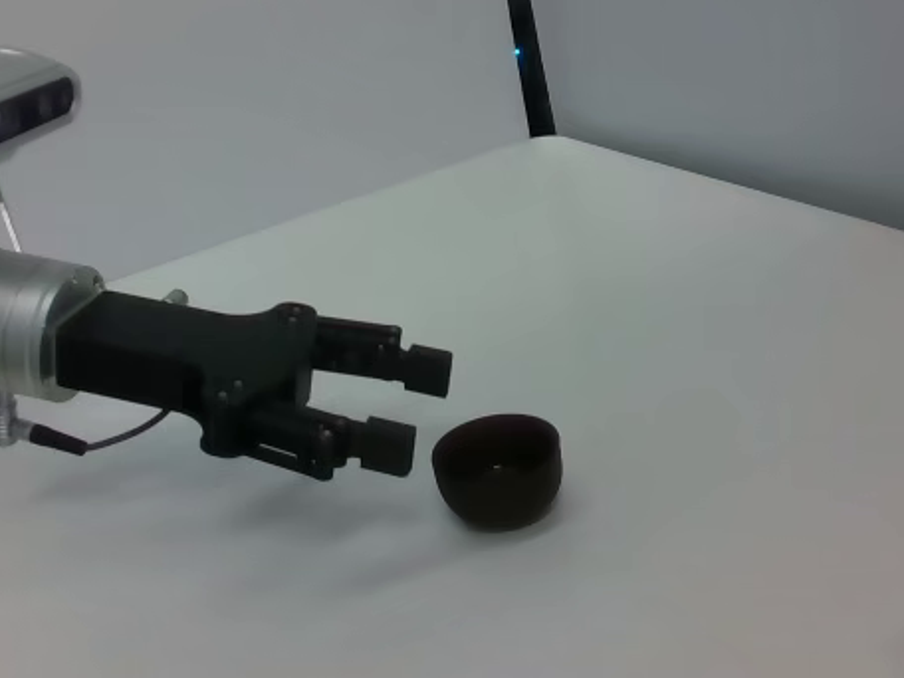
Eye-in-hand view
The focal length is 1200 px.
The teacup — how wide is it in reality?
roughly 5.0 centimeters

